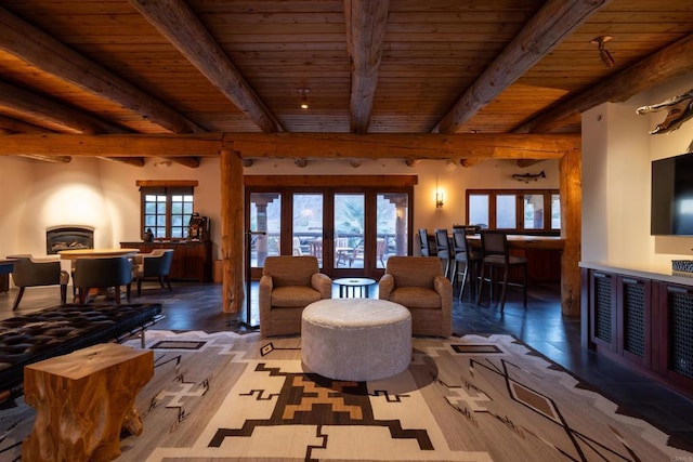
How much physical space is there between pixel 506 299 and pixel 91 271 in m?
5.74

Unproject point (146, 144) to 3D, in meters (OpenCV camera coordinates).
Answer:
(-2.70, -1.17, 4.38)

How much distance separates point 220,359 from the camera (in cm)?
272

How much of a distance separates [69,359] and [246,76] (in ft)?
8.75

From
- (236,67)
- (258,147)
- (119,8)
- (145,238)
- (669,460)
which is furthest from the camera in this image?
(145,238)

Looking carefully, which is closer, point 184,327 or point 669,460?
point 669,460

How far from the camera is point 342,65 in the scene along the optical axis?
293cm

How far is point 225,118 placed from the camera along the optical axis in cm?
442

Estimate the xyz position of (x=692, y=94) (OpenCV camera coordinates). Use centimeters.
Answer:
(238, -94, 223)

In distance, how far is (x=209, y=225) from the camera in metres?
7.07

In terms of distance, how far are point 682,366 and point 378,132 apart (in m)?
4.13

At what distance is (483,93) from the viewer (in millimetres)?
3115

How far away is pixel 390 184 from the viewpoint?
23.0 ft

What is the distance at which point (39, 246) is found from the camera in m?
6.25

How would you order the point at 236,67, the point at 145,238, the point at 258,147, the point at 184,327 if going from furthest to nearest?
the point at 145,238, the point at 258,147, the point at 184,327, the point at 236,67

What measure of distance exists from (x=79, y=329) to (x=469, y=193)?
6849mm

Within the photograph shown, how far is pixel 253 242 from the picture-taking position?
285 inches

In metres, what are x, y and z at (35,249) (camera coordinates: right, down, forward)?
(-5.96, 0.35, 6.20)

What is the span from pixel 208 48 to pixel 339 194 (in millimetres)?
4863

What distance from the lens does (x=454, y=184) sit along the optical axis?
711 centimetres

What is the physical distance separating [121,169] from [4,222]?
84.1 inches

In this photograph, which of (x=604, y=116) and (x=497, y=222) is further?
(x=497, y=222)

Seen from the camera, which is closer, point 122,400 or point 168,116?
point 122,400
